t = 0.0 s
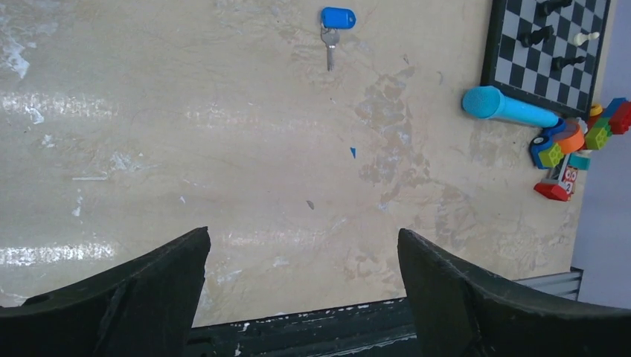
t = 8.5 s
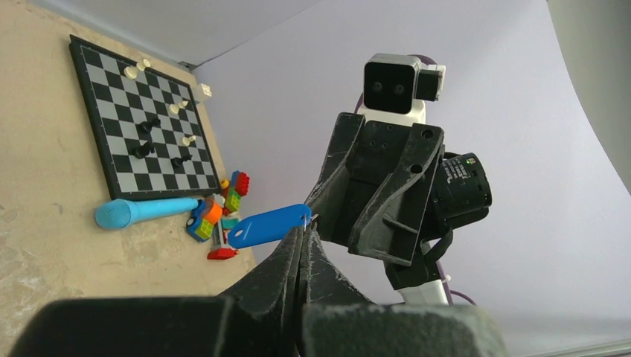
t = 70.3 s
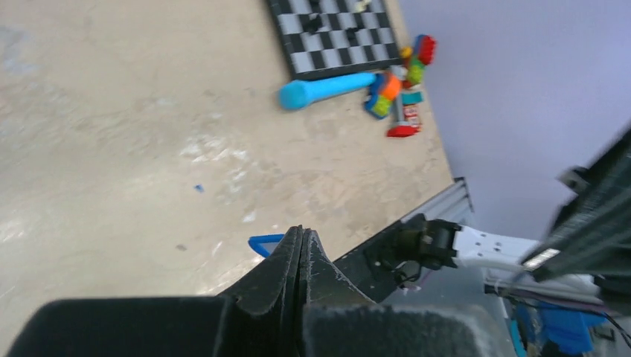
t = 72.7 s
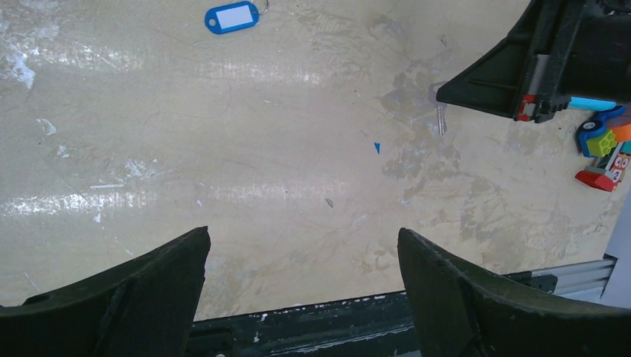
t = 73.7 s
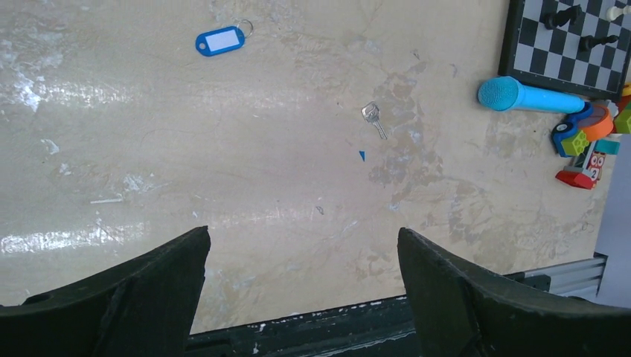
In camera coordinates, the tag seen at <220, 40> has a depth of 31.7 cm.
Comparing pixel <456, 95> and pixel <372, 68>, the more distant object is pixel <456, 95>.
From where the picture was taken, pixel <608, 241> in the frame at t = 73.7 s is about 69.6 cm away.
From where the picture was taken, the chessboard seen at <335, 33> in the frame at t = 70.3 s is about 63.6 cm away.
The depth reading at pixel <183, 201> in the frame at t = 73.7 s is 33.6 cm.
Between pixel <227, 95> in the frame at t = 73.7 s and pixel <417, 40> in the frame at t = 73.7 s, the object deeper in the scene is pixel <417, 40> in the frame at t = 73.7 s.
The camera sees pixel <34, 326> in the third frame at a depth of 3.1 cm.
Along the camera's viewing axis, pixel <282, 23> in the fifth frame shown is 34.2 cm out.
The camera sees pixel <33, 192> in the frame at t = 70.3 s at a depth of 36.9 cm.
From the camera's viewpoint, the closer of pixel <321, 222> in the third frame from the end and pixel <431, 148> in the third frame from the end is pixel <321, 222> in the third frame from the end.
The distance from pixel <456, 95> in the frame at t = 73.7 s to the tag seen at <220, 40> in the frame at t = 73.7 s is 32.7 cm.
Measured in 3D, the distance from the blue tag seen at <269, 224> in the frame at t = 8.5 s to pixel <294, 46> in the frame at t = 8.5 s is 84.3 cm.
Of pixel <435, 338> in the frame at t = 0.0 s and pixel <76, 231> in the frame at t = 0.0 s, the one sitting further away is pixel <76, 231> in the frame at t = 0.0 s.
